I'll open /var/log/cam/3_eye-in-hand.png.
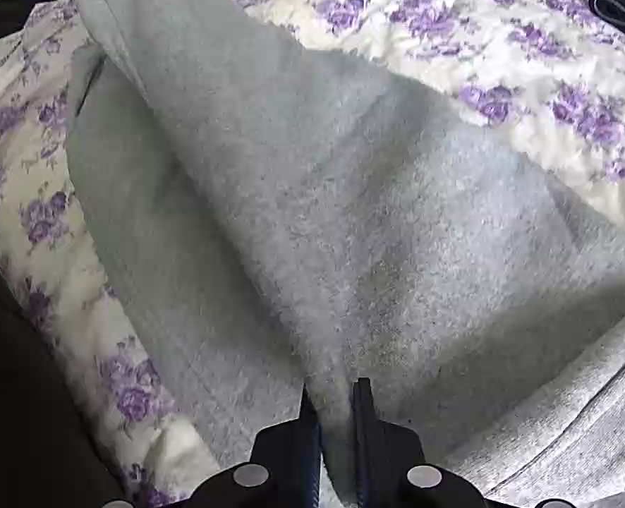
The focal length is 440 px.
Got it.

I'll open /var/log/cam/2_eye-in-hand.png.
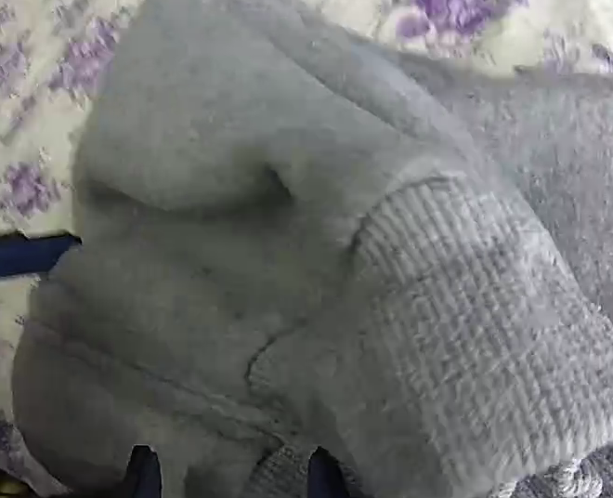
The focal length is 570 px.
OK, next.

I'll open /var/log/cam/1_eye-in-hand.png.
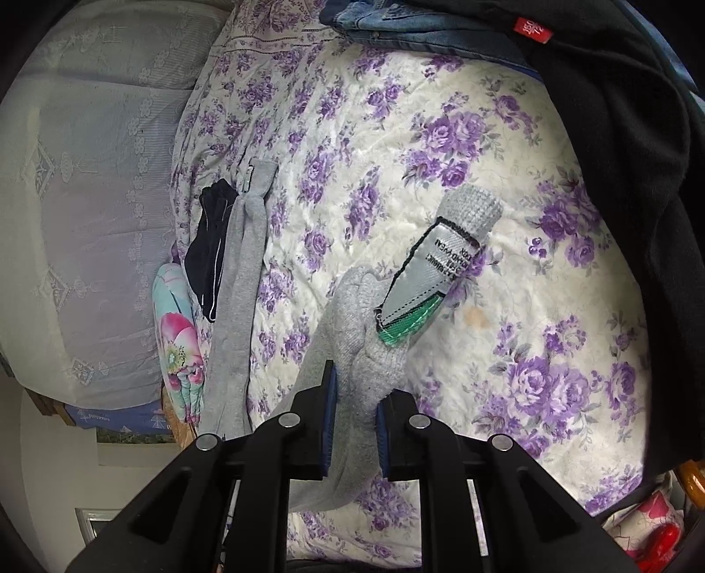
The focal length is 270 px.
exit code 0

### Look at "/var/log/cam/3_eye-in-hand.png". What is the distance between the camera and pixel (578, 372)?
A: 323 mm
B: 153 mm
B: 153 mm

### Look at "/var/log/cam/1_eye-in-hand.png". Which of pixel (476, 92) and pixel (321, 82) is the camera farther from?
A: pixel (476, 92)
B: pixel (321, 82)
B: pixel (321, 82)

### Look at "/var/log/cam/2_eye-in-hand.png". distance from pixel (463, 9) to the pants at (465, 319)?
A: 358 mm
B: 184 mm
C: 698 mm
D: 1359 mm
B: 184 mm

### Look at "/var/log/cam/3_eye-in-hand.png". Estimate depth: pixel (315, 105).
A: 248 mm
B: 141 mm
A: 248 mm

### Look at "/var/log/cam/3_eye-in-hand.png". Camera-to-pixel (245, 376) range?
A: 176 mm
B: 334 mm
A: 176 mm

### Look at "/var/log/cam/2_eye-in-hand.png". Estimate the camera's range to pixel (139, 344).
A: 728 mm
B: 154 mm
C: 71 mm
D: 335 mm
B: 154 mm

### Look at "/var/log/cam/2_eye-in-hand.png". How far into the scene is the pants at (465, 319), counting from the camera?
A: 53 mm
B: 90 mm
B: 90 mm

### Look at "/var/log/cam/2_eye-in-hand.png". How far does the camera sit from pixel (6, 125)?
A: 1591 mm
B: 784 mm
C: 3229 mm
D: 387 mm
D: 387 mm

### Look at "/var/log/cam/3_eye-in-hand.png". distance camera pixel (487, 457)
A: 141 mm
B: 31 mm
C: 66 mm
A: 141 mm

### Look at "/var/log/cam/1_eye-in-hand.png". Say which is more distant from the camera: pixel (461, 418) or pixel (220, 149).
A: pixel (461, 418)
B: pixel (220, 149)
B: pixel (220, 149)

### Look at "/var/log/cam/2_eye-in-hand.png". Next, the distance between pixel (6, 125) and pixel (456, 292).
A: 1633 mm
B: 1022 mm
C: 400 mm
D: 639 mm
C: 400 mm

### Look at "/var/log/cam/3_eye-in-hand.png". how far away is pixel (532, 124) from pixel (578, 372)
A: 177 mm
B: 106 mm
A: 177 mm

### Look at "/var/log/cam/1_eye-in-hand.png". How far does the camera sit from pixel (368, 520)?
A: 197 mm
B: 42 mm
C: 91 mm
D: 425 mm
A: 197 mm

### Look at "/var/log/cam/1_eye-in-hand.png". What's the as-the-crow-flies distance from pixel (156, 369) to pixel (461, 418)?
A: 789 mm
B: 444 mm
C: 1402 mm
C: 1402 mm

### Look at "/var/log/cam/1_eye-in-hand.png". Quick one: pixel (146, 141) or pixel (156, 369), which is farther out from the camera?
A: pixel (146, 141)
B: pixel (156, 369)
B: pixel (156, 369)

